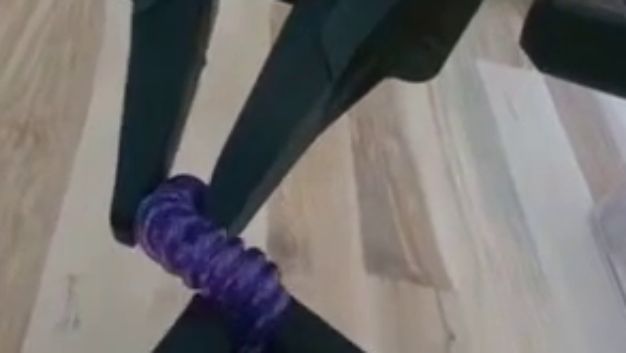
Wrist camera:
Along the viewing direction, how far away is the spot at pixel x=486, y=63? 17.6 inches.
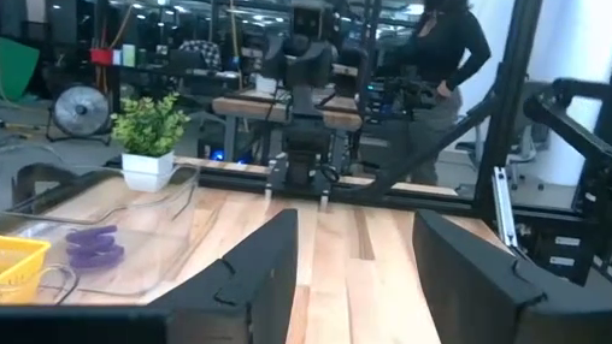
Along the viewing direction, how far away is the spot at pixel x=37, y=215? 23.5 inches.
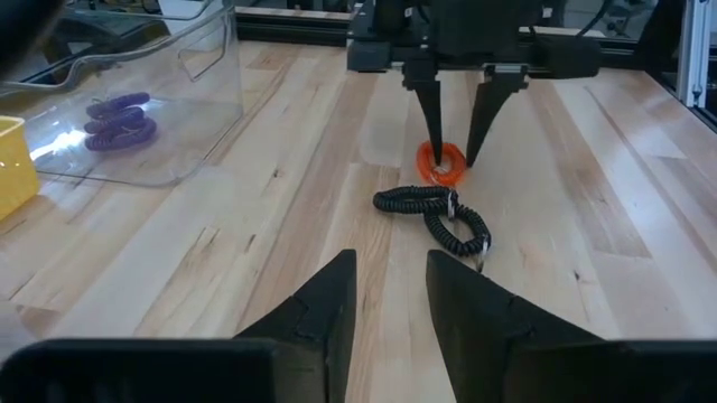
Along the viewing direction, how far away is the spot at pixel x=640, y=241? 10.4 inches.
